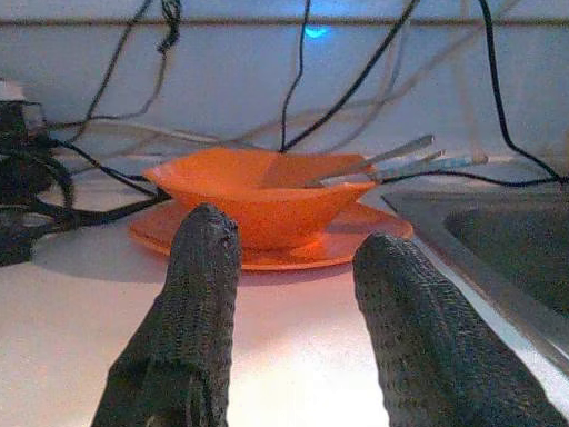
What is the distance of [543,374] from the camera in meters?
0.218

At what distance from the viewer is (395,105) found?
58.7cm

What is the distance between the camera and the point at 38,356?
223 millimetres

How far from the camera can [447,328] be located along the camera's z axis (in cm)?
6.7

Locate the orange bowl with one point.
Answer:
[260, 201]

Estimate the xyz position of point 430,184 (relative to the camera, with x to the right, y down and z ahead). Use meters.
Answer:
(0.191, -0.038, 0.601)

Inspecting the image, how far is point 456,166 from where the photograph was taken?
60.8 centimetres

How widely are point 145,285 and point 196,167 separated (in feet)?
0.515

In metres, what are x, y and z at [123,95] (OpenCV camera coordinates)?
(-0.201, -0.147, 0.558)

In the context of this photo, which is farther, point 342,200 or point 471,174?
point 471,174

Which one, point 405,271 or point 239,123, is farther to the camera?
point 239,123

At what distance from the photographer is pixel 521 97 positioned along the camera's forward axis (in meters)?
0.599

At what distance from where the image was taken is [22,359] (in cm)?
21.9

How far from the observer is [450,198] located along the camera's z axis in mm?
545

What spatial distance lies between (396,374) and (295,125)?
516 millimetres

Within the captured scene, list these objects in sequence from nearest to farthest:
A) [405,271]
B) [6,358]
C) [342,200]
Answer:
[405,271] → [6,358] → [342,200]

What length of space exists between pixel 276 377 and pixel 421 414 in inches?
6.04

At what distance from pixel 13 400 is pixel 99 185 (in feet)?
1.291
